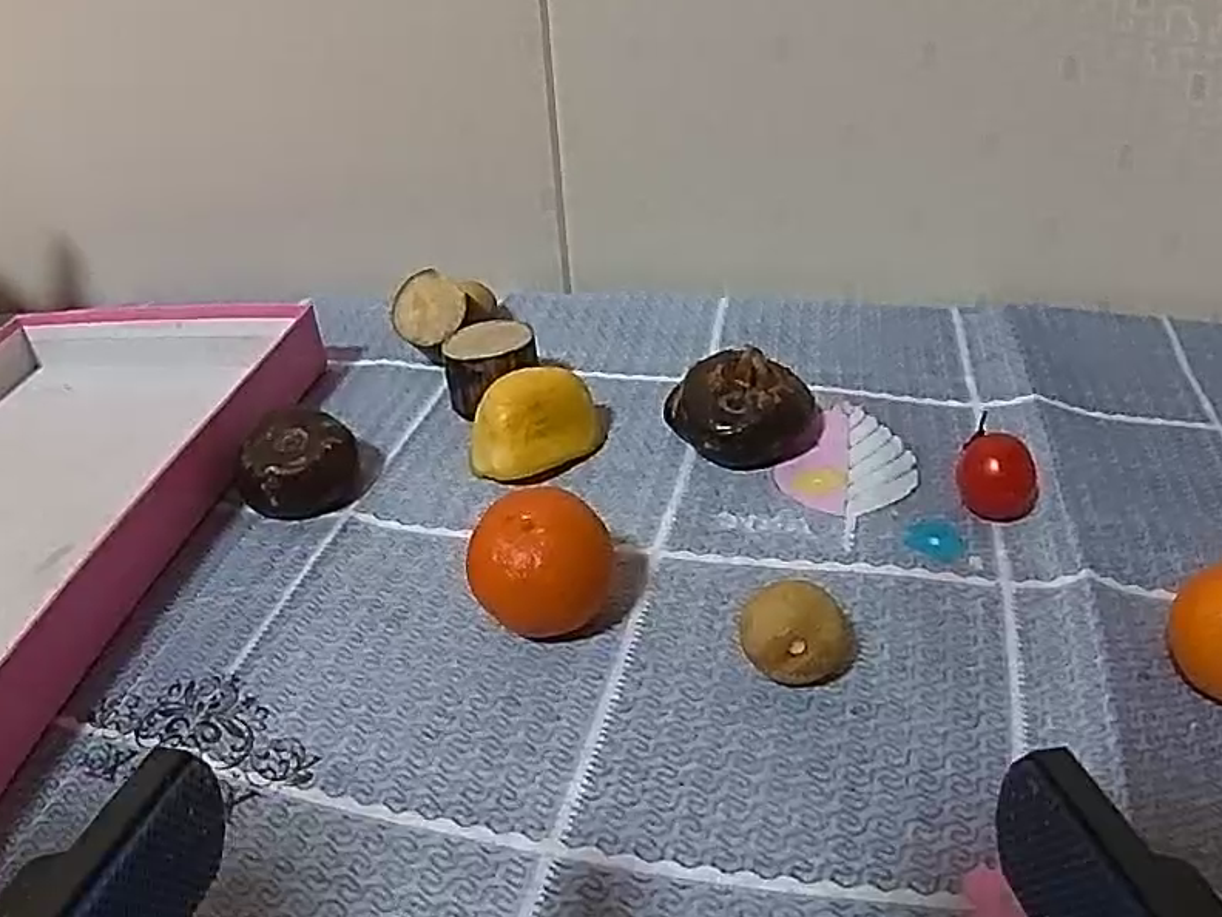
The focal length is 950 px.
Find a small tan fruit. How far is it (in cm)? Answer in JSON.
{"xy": [796, 636], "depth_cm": 22.7}
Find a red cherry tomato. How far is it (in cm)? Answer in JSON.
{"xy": [994, 470], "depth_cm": 27.9}
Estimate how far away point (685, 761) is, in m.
0.220
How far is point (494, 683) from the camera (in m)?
0.245
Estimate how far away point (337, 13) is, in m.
0.396
